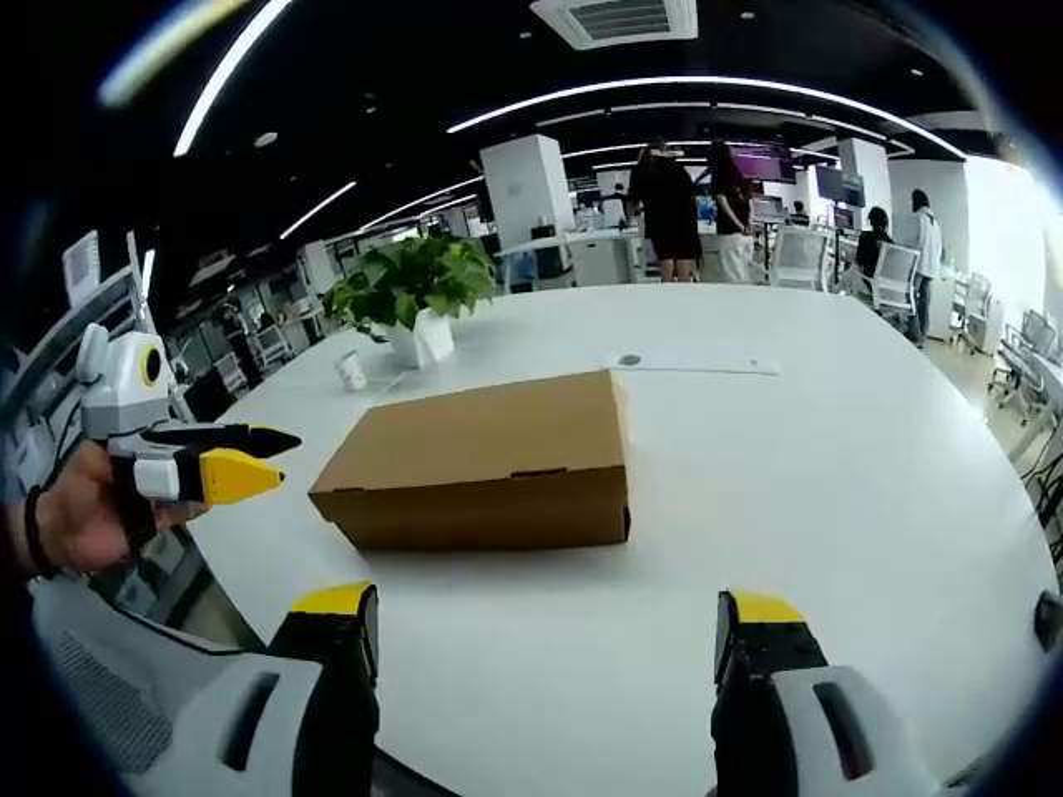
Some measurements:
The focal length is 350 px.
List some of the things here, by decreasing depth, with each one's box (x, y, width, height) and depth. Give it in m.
white office chair: [254, 325, 38, 45], 4.022 m
computer monitor: [751, 196, 36, 28], 2.322 m
white office chair: [769, 226, 61, 66], 1.717 m
white cup: [336, 350, 31, 42], 0.712 m
green potted plant: [322, 237, 173, 130], 0.630 m
brown cardboard box: [309, 370, 319, 180], 0.251 m

